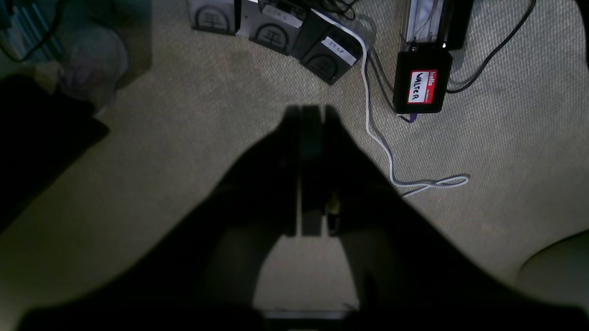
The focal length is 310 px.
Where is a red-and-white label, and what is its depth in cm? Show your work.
Location: (423, 78)
Endpoints: (420, 102), (424, 70)
Size in the image = √((424 − 420)² + (102 − 70)²) = 32 px
True size ≈ 6.7 cm
Depth = focal length × true size ÷ size in the image = 310 × 6.7 ÷ 32 = 64.9 cm
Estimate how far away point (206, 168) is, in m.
0.943
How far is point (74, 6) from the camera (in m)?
0.666
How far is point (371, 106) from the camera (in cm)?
79.2
